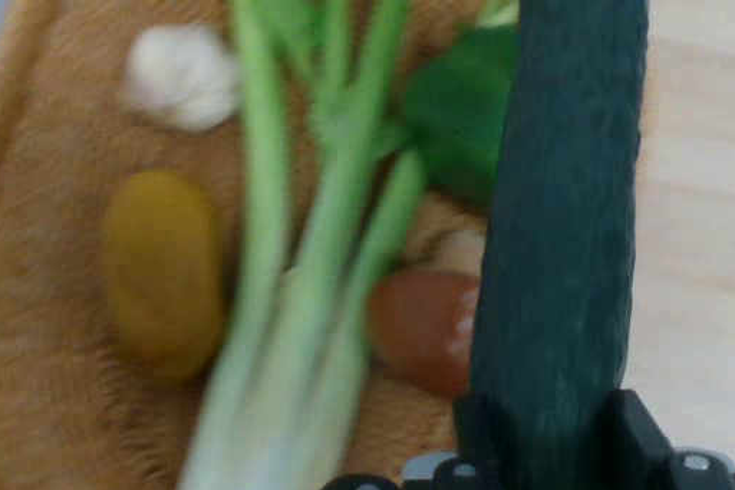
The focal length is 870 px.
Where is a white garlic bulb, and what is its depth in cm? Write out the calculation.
Location: (177, 76)
Edge pixels: (125, 77), (239, 77)
Size in the image = 239 - 125 = 114 px
Real size ~ 4.7 cm
Depth = focal length * real size / size in the image = 870 * 4.7 / 114 = 35.9 cm
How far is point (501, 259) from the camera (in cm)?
19.5
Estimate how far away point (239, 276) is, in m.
0.385
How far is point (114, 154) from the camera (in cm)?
39.1
